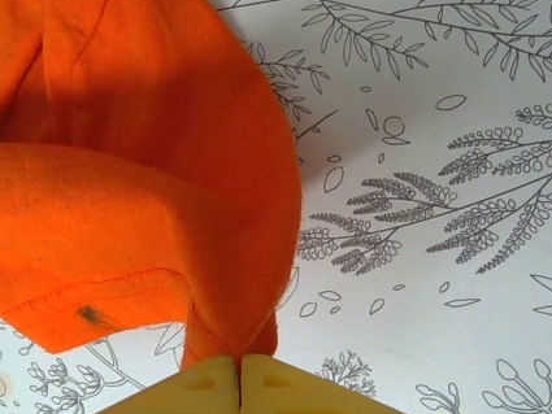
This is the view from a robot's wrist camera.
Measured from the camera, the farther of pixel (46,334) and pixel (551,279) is pixel (46,334).
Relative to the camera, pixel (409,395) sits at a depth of 0.156m.
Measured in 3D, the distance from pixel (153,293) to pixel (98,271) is 0.020m.
